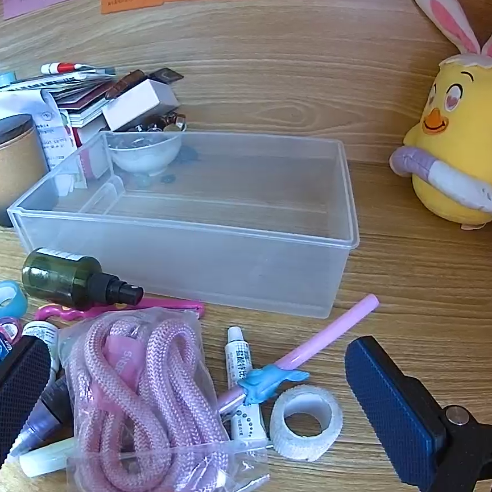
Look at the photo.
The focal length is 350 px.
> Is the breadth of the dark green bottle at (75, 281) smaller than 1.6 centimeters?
No
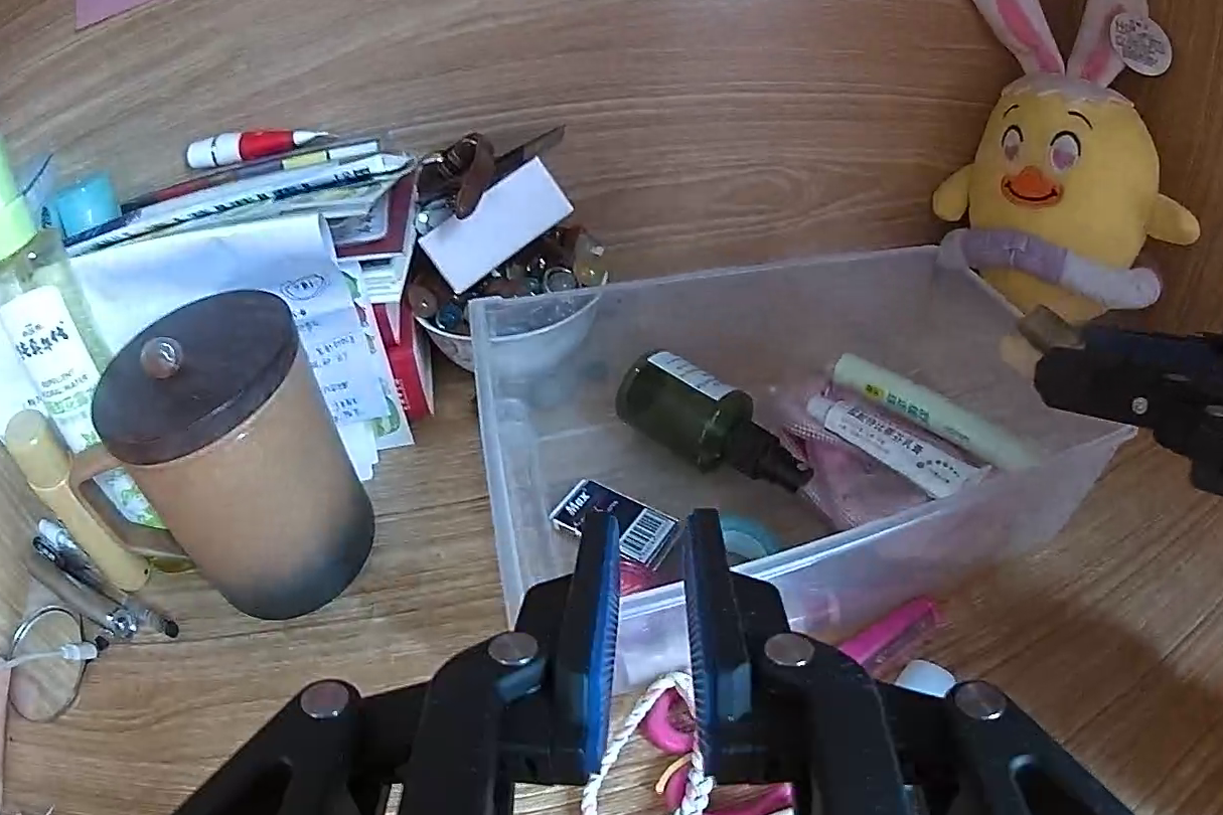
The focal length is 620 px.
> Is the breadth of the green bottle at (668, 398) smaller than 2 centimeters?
No
